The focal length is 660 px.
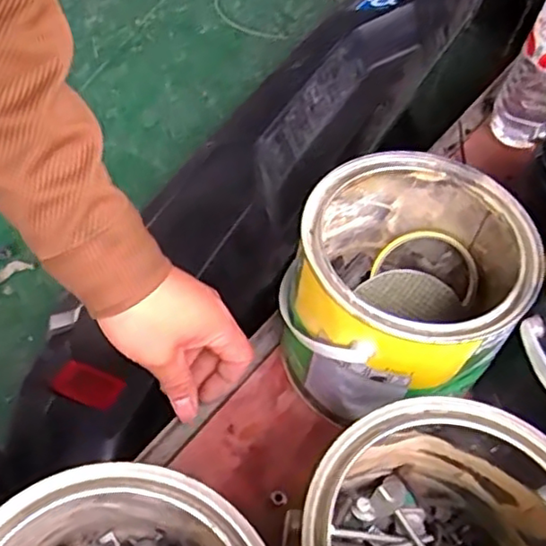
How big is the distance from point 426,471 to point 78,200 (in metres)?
0.299

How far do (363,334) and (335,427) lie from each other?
145 mm

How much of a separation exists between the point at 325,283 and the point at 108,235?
0.472 feet

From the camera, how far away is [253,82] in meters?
1.838

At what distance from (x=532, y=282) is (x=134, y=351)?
272mm

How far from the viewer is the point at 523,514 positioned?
0.425 meters

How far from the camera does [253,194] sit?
41.35 inches

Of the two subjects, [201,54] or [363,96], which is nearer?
[363,96]

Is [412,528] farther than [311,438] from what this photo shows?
No

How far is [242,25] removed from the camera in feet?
6.460

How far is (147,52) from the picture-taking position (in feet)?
6.512

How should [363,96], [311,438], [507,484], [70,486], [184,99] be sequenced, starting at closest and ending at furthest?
[70,486] → [507,484] → [311,438] → [363,96] → [184,99]

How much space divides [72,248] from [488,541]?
13.83 inches

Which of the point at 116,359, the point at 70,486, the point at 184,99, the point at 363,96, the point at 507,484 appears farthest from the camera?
the point at 184,99

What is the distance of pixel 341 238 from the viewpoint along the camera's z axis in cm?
56.0

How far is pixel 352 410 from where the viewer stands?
490 millimetres

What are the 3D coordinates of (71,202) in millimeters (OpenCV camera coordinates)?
(-128, -45, 410)

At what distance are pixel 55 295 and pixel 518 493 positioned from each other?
1.182 meters

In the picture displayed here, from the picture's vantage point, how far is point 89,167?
415 millimetres

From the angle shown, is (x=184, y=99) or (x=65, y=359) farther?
(x=184, y=99)

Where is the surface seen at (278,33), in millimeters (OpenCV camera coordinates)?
(15, -713, 1968)

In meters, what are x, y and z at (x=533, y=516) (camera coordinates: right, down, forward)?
(0.164, 0.154, 0.419)

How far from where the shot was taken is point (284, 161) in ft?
3.754
